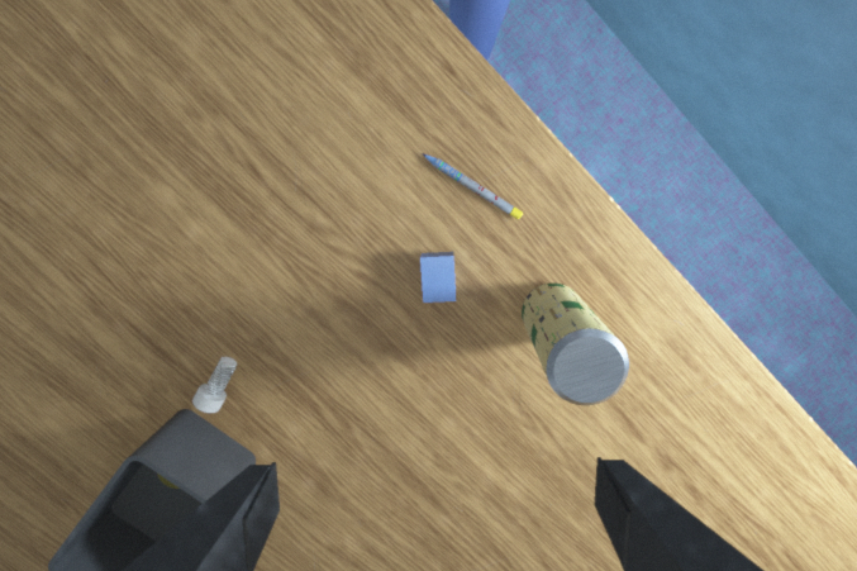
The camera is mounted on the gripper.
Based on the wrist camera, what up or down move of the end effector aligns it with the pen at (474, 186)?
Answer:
Up 7.4 cm
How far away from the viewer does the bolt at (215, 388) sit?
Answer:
Roughly 46.9 cm
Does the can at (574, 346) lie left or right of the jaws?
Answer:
Right
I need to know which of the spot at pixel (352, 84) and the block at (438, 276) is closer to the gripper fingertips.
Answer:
The block at (438, 276)
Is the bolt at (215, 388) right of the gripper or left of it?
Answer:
Left
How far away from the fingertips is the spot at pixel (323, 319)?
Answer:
Roughly 32.8 cm
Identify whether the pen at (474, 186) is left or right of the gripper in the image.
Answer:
Right
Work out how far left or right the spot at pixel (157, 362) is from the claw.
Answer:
Left 25.5 cm
